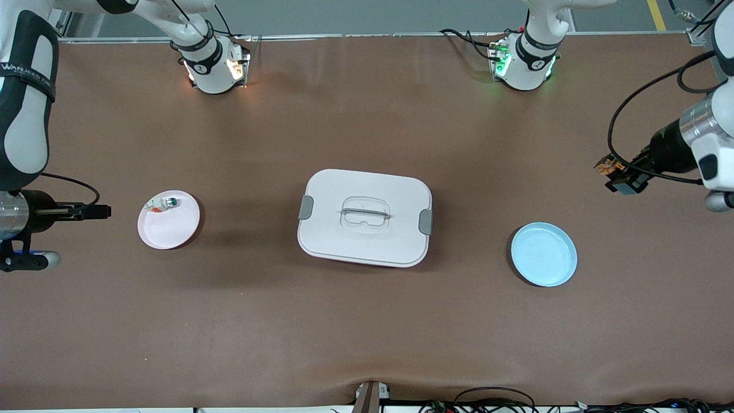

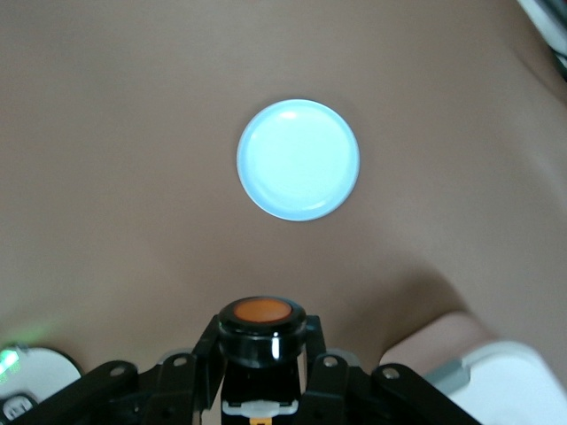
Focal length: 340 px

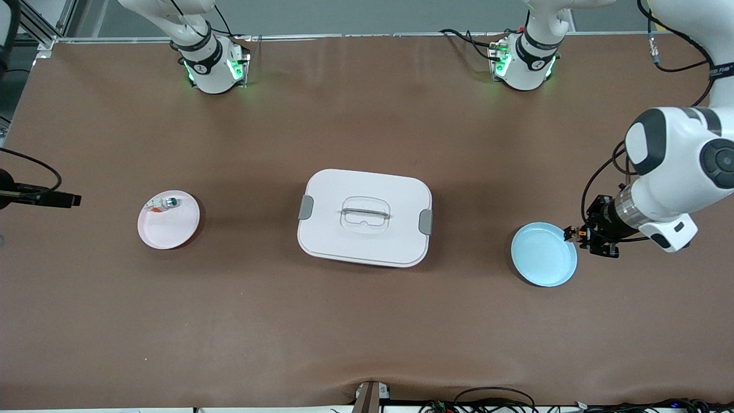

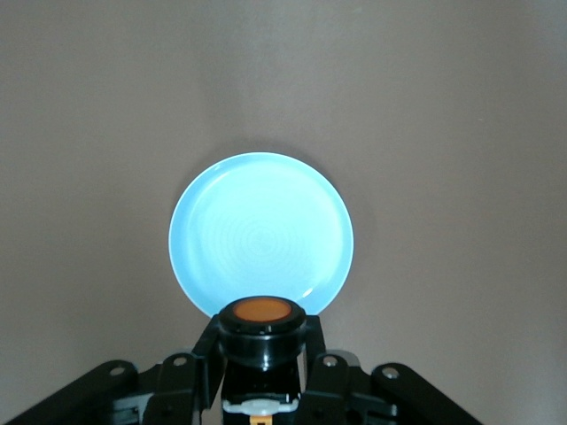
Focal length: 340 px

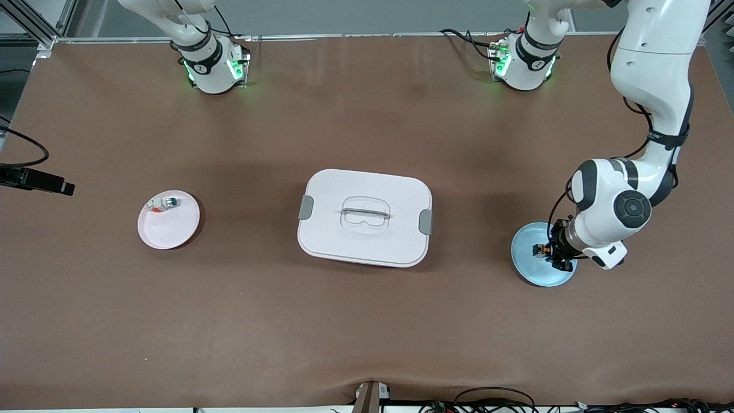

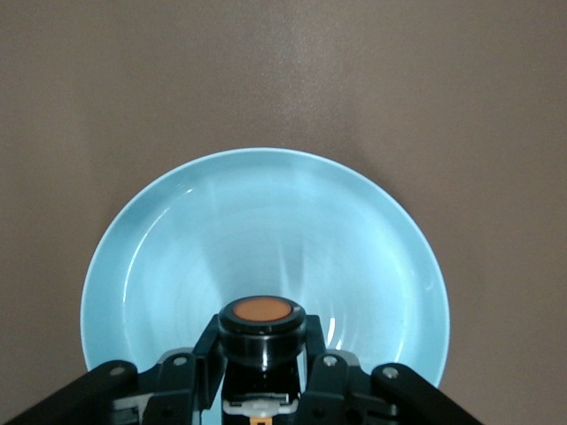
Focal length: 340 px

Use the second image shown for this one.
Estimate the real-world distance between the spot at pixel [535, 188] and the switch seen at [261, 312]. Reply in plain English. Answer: About 0.584m, straight-line.
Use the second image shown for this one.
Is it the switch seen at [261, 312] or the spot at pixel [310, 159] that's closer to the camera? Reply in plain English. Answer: The switch seen at [261, 312].
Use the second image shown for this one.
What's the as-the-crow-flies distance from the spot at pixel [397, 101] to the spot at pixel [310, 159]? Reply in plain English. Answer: Roughly 0.158m in a straight line.
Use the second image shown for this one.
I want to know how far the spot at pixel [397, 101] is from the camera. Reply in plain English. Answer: Maybe 0.521m.
